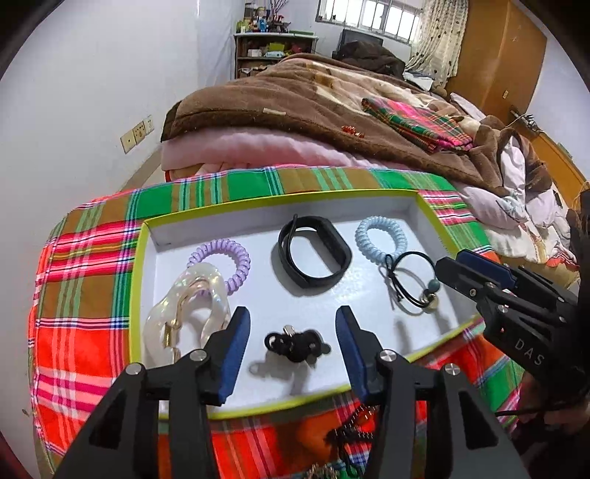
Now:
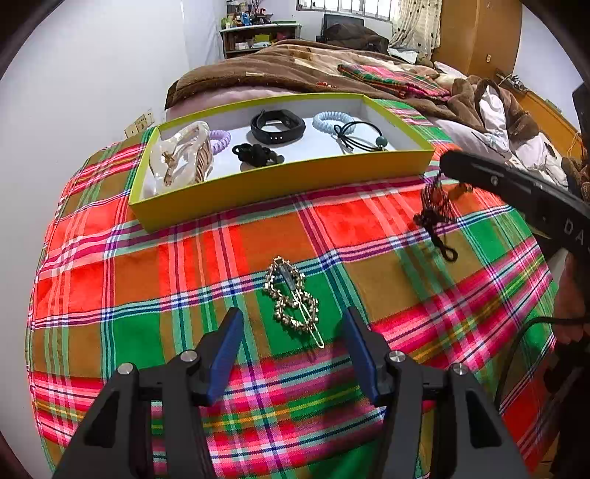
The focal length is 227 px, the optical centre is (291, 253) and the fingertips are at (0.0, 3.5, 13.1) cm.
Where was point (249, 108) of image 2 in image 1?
[274, 207]
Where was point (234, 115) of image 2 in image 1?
[255, 214]
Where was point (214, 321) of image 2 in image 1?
out of view
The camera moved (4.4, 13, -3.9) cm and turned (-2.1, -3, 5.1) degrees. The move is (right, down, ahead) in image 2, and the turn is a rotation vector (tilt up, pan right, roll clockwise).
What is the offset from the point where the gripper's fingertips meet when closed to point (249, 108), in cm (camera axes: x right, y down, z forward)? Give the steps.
In image 1: (274, 207)
Lens distortion: too large to triangulate
Depth ≈ 23.3 cm
Right of the camera ≈ -5.2 cm
Down from the camera ≈ -17.7 cm
From the fingertips = (right, down, depth) - fingertips = (-5.2, -17.7, 23.3) - (0.0, 3.5, 13.1) = (-5.2, -21.2, 10.2) cm
Would the fingertips close on that exact spot? no
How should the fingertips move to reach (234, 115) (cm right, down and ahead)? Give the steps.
In image 1: (255, 214)
Lens distortion: too large to triangulate
Depth ≈ 23.4 cm
Right of the camera ≈ -7.0 cm
Down from the camera ≈ -16.8 cm
From the fingertips = (right, down, depth) - fingertips = (-7.0, -16.8, 23.4) - (0.0, 3.5, 13.1) = (-7.0, -20.3, 10.3) cm
Would the fingertips close on that exact spot? no
